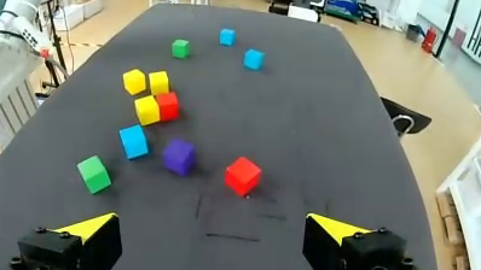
Q1. If the purple cube located at (x=180, y=152) were knocked directly away from the green cube located at (x=94, y=174), would it slide toward the right or left edge of the picture?
A1. right

Q2. Which appears later when sweeping across the photo from left to right, the green cube located at (x=94, y=174) or the purple cube located at (x=180, y=152)?
A2. the purple cube

Q3. If the camera had to dodge the blue cube located at (x=132, y=136), which way should it dodge, right or left?
A3. right

